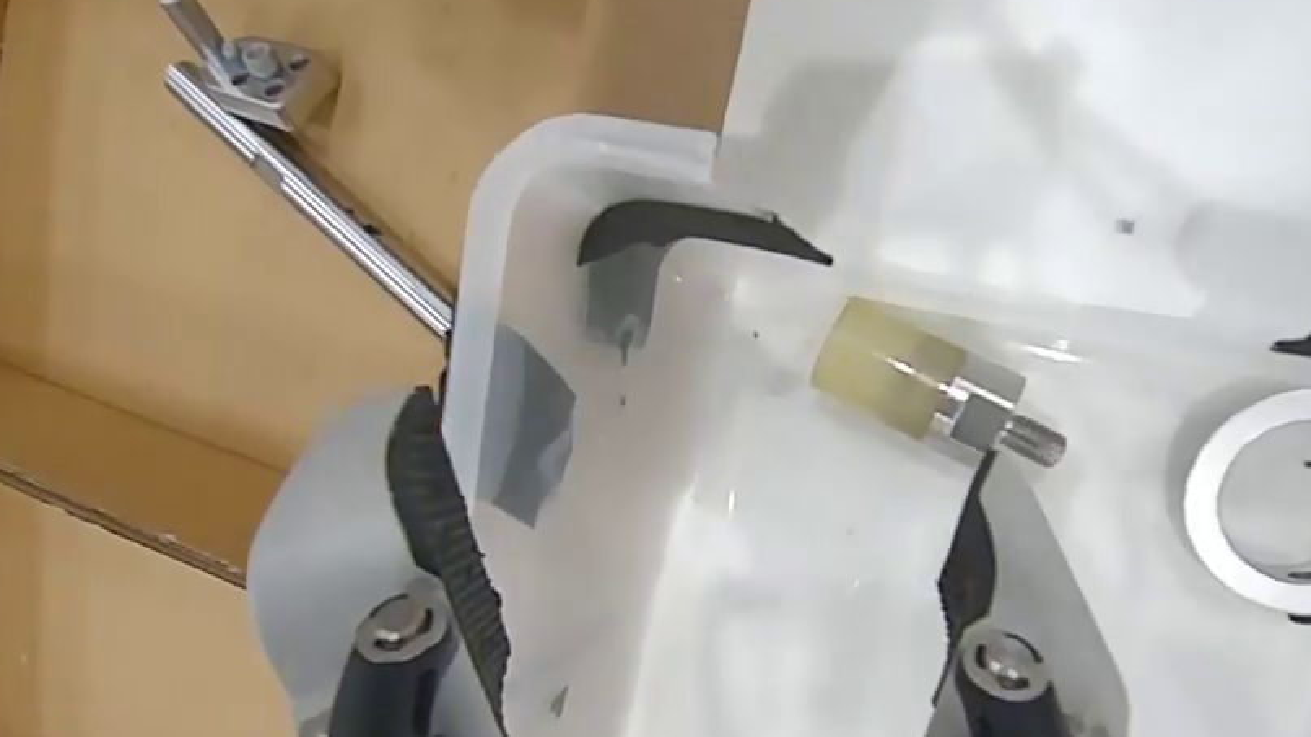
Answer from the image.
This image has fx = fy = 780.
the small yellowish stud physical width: 2 cm
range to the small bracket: 24 cm
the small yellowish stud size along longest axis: 6 cm
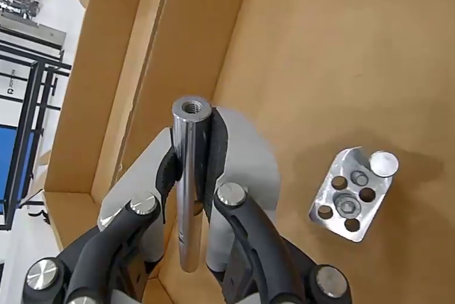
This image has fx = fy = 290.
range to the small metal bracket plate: 13 cm
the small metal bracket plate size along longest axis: 4 cm
